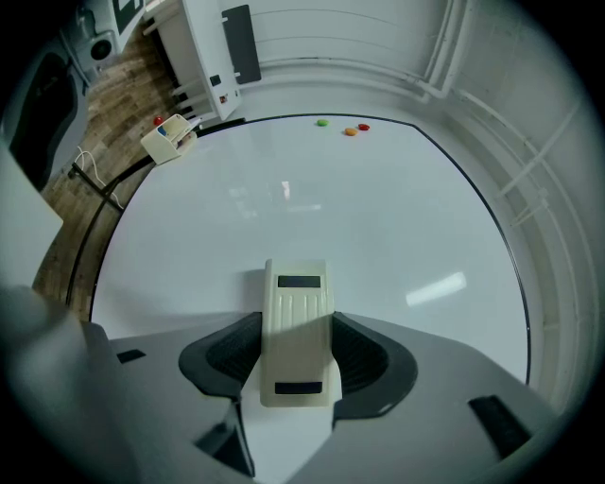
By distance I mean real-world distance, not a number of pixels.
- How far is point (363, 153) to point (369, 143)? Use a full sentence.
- Point (369, 143) lies at a distance from point (363, 153) of about 0.056 metres.
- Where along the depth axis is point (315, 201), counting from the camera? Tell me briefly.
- The z-distance from the camera to point (315, 201) is 0.173 metres.
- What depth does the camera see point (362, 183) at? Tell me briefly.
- The camera's distance to point (362, 183) comes out to 0.186 metres.
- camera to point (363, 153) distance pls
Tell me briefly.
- The camera's distance to point (363, 153) comes out to 0.225 metres.
